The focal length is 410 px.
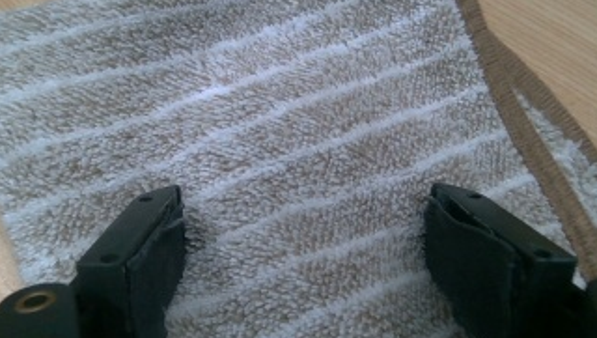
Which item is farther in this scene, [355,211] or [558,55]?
[558,55]

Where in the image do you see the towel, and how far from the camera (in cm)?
(250, 99), 12.8 cm

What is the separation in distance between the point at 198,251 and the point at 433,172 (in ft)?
0.225

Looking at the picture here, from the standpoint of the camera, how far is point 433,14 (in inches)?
6.03

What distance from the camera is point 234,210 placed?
0.340ft

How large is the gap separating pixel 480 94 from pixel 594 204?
4.6 centimetres

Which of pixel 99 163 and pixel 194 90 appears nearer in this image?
pixel 99 163

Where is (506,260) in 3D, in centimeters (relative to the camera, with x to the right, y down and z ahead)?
(3.5, 1.6, 7.1)

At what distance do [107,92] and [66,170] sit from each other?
0.030 meters

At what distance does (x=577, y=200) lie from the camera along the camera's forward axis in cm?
11.5

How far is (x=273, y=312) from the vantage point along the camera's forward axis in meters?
0.093

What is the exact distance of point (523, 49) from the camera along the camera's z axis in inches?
6.25

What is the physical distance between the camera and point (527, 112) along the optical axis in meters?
0.136

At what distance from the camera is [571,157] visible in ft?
0.422

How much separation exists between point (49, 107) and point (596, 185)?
0.163 m

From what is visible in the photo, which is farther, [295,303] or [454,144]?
[454,144]

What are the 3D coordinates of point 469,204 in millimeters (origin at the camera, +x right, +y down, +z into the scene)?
(36, 8, 87)

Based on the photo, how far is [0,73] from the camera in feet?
0.379
